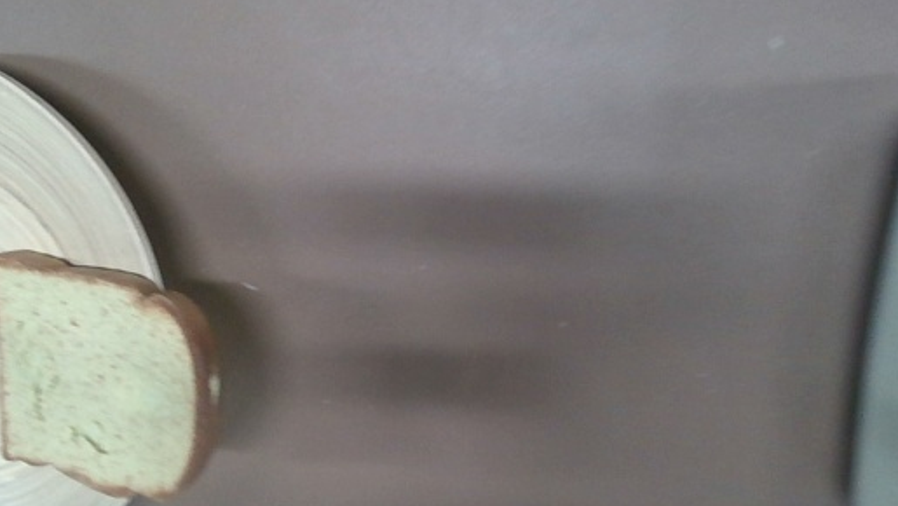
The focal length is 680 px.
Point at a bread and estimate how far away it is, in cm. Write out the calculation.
Position in the image: (108, 362)
Endpoints: (103, 269), (103, 491)
Size in the image = 491 - 269 = 222 px
Real size ~ 12.1 cm
Depth = focal length * real size / size in the image = 680 * 12.1 / 222 = 37.1 cm
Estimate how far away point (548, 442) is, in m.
0.380
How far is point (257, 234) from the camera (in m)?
0.370
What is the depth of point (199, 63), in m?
0.350
